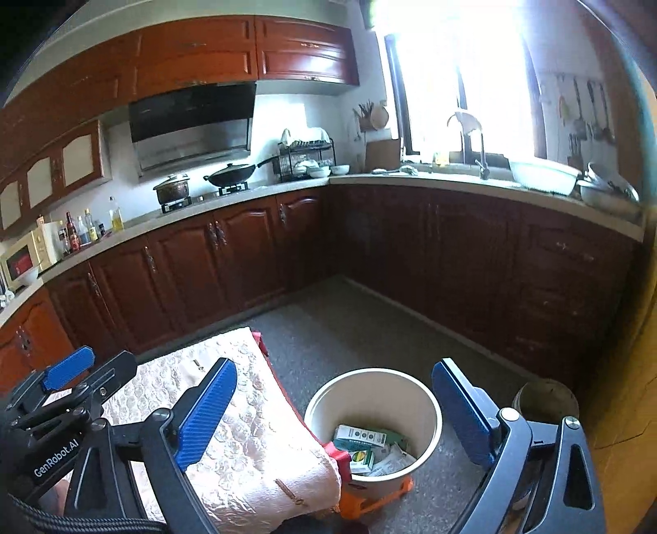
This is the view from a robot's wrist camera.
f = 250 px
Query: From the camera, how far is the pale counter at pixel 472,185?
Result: roughly 0.81 m
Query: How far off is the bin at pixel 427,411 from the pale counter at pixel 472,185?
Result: roughly 0.82 m
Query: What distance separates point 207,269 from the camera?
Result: roughly 1.34 m
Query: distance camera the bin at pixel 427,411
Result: roughly 0.46 m
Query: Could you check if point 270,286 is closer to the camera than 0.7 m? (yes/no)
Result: no
